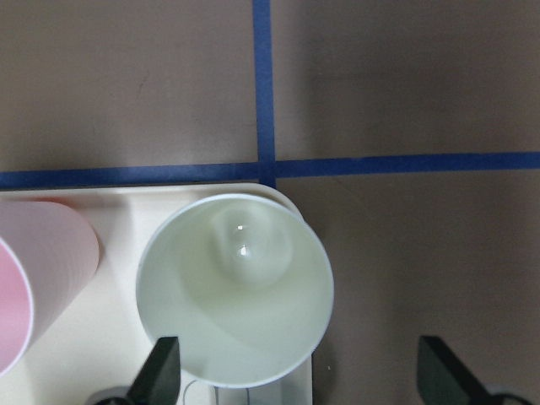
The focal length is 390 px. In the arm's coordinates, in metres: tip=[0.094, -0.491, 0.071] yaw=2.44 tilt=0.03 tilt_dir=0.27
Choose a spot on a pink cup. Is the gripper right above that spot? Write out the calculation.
Pink cup: pixel (49, 251)
Spot straight below the gripper: (302, 344)
Gap right in the image: about -0.110 m
Gap up in the image: about 0.037 m
Image right, in the arm's axes = (cos(yaw), sin(yaw)) = (cos(2.44), sin(2.44)) = (-0.764, 0.645)
Image up, in the arm's axes = (-sin(yaw), cos(yaw)) = (-0.645, -0.764)
Move = gap right * image right + gap up * image up = -0.110 * (-0.764, 0.645) + 0.037 * (-0.645, -0.764) = (0.060, -0.099) m
Target = tip + move = (0.094, -0.491) + (0.060, -0.099) = (0.154, -0.590) m
Length of the move = sqrt(0.060^2 + (-0.099)^2) = 0.116 m
Lined up (within 0.02 m)? 0.116 >= 0.02, so no
